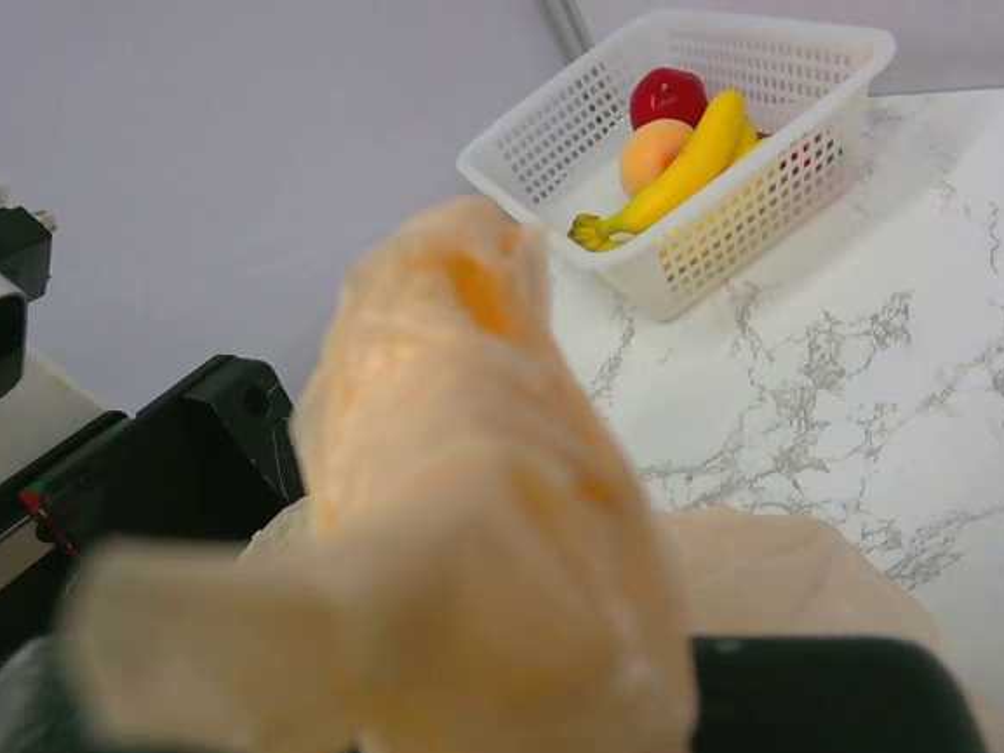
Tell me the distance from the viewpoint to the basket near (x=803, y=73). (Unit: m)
About 0.54 meters
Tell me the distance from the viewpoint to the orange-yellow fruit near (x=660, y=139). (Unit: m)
About 0.57 meters
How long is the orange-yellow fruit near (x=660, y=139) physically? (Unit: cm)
About 7 centimeters
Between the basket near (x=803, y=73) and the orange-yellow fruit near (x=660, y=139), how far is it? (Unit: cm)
About 12 centimeters
